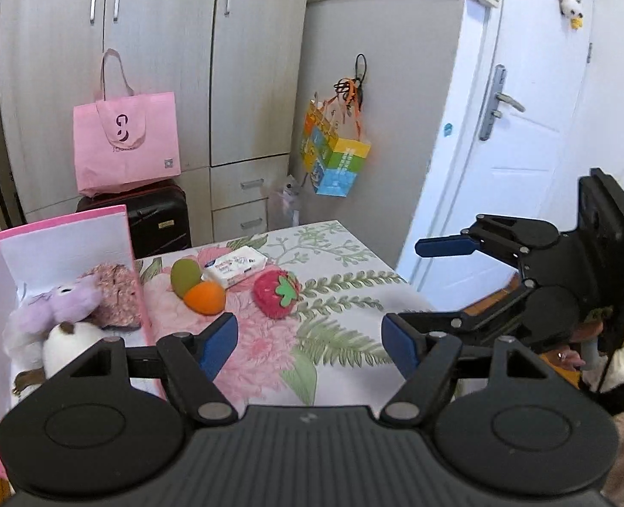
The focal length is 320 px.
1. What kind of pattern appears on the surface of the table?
The table surface has a pattern of pink flowers and green leaves on a white background.
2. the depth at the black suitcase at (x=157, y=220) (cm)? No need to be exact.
approximately 83 centimetres
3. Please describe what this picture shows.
The picture shows black robotic grippers in a room with a patterned table holding several small items, an open box of soft objects, cabinets, hanging bags and a door.
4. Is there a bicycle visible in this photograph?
No, there is no bicycle visible in the photograph.
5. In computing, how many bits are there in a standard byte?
Eight bits.
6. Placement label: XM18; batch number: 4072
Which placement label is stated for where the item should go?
The stated placement label is XM18.
